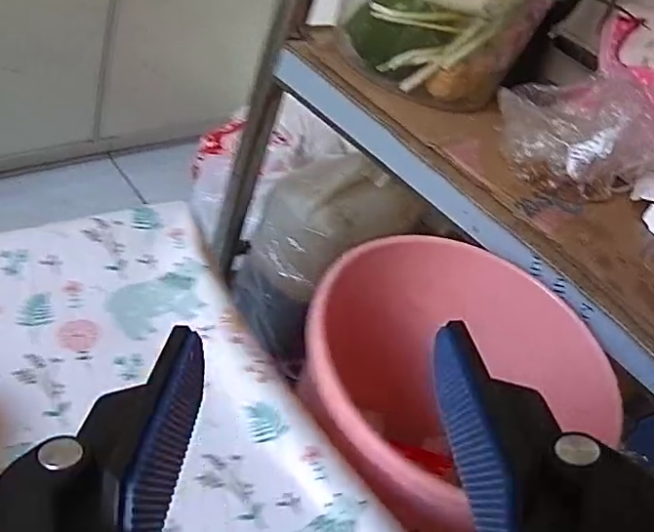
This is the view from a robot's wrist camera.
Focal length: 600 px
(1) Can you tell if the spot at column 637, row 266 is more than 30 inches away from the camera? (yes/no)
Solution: no
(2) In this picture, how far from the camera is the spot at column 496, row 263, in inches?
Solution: Looks like 18.0 inches.
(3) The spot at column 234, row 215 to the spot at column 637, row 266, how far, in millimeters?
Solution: roughly 488 millimeters
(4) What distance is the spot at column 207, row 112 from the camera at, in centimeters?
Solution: The camera is 126.3 centimeters from the spot at column 207, row 112.
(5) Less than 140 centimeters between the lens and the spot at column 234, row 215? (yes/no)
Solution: yes
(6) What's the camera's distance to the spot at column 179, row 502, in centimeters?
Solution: The camera is 26.0 centimeters from the spot at column 179, row 502.
